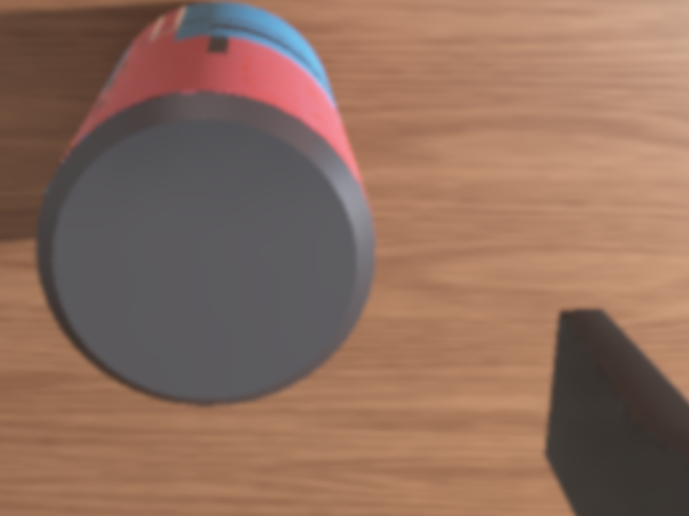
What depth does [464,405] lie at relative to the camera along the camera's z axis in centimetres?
34.7

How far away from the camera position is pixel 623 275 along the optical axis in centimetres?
33.4

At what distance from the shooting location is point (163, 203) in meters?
0.182

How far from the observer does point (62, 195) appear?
0.180m

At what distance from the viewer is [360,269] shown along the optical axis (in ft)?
0.628

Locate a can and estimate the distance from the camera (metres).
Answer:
[208, 214], 0.183 metres

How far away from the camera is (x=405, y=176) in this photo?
1.028ft

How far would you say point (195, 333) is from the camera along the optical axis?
0.193 m
